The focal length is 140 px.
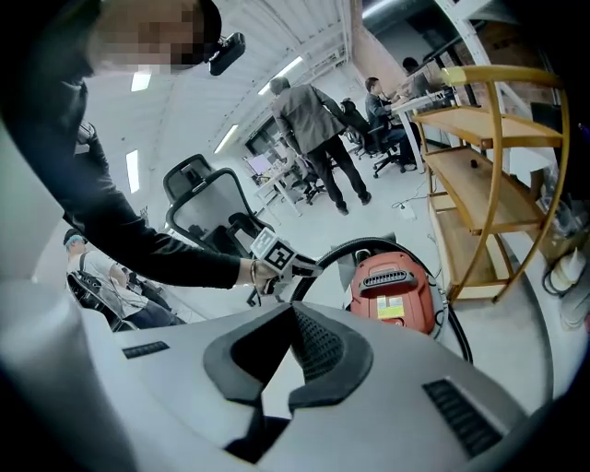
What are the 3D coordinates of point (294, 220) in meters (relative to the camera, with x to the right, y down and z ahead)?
(0.033, -0.213, 2.318)

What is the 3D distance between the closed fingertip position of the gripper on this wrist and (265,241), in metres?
0.202

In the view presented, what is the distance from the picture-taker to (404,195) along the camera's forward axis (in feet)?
3.630

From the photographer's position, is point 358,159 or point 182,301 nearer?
point 182,301

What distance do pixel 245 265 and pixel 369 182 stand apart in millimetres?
1993

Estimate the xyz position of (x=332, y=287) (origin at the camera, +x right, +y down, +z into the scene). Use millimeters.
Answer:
(275, 372, 914)

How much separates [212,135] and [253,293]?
4340 mm

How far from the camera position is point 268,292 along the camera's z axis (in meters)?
0.335

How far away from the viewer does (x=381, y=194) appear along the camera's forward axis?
1373mm

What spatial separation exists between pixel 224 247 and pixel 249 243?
0.165 m

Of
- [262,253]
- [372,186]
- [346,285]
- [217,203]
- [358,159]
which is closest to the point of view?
[262,253]

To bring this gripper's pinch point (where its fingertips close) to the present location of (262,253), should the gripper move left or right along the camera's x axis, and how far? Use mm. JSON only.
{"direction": "left", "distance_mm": 55}

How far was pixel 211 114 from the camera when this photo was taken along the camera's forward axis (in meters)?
2.359

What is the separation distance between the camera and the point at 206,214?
2.493 feet

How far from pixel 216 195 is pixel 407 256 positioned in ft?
3.164

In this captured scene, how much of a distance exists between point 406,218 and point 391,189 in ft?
1.852

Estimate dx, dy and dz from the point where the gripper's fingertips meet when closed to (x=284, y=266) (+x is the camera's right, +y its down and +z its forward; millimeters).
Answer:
(-11, 21, 196)

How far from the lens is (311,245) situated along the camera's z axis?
147.3 cm

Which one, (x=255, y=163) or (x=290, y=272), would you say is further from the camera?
(x=255, y=163)

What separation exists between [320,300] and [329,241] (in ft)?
2.012

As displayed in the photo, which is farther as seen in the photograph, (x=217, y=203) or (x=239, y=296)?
(x=239, y=296)

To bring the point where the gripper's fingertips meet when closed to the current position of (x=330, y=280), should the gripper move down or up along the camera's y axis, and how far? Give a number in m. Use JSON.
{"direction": "down", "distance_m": 0.289}

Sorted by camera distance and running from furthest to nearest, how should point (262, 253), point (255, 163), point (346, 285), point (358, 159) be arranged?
1. point (358, 159)
2. point (255, 163)
3. point (346, 285)
4. point (262, 253)

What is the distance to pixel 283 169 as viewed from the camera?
220.4 centimetres

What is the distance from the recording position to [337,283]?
908 millimetres

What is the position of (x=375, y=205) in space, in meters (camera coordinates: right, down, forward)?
(0.849, -0.291, 1.292)

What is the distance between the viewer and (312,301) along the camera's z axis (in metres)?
0.912
